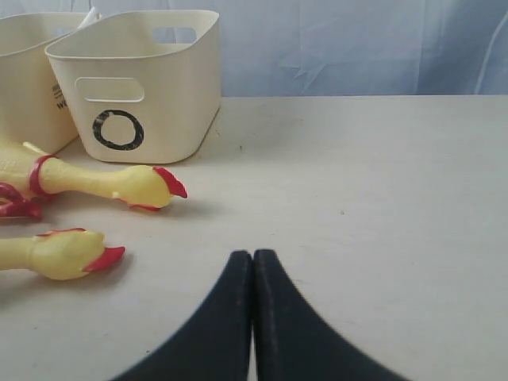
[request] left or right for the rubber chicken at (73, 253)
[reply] Left
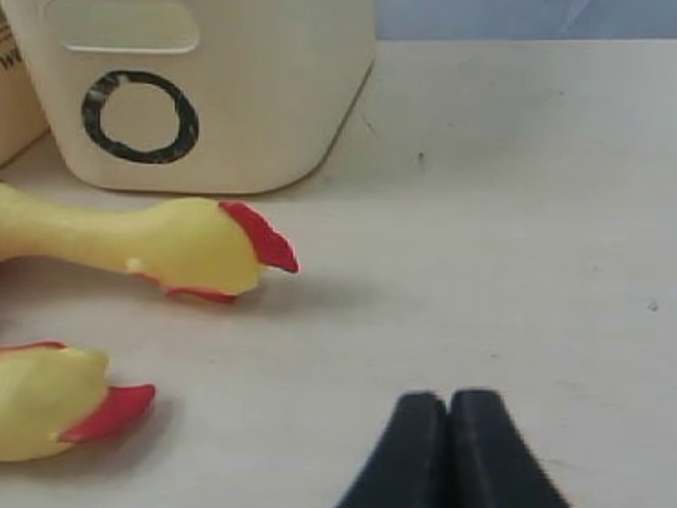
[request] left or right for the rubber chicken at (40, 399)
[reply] Left
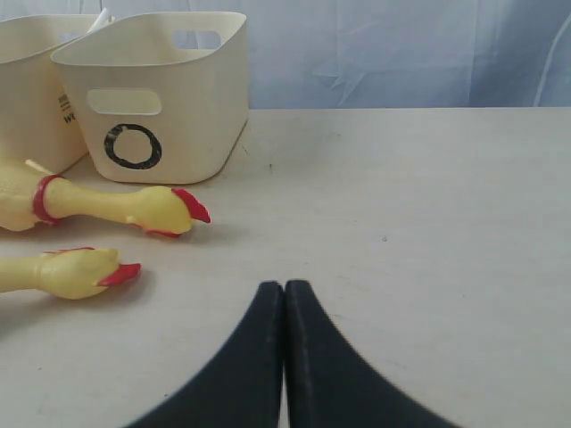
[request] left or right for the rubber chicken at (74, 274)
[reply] Left
